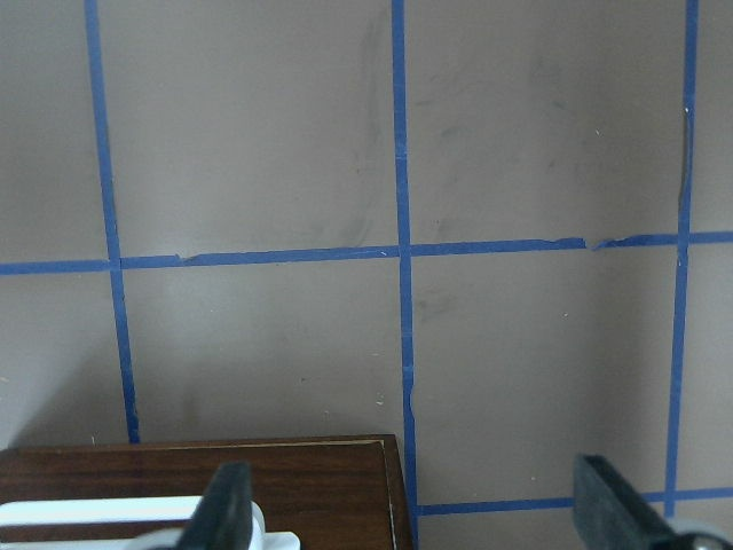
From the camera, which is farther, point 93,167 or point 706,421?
point 706,421

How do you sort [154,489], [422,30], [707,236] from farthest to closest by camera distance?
[707,236], [422,30], [154,489]

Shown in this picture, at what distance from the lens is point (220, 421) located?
47.2 centimetres

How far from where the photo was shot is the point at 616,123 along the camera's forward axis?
0.44 metres

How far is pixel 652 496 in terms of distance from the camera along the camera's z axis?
1.609 ft

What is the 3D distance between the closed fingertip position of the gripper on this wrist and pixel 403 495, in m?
0.24

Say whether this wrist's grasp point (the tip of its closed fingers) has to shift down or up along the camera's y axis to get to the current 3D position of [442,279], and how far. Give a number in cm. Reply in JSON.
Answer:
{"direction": "up", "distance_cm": 5.4}

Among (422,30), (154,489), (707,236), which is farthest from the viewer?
(707,236)

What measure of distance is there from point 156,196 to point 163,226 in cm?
2.5

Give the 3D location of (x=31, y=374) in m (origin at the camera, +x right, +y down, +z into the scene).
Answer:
(-0.300, 0.090, 0.463)

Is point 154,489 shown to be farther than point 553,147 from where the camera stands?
No

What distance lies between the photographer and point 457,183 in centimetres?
44.6

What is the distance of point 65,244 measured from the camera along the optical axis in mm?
447

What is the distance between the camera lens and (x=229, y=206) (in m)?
0.45

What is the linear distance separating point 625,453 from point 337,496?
278 mm

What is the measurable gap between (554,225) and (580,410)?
17.0 cm

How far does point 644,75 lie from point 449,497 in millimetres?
404

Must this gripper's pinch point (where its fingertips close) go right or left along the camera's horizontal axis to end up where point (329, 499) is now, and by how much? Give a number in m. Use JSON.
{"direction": "left", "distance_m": 0.042}

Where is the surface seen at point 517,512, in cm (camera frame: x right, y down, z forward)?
(13.4, 22.4, 49.0)

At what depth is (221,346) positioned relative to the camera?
1.517 feet

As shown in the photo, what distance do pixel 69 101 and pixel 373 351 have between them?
1.071ft

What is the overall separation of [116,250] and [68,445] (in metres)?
0.18

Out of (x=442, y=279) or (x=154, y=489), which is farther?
(x=442, y=279)

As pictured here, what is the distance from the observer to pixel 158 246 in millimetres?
449

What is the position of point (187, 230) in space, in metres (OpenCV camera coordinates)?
(-0.157, -0.034, 0.447)

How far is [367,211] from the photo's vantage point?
44.8 centimetres

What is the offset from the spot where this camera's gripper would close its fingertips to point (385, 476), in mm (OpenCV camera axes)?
(-1, 97, 246)
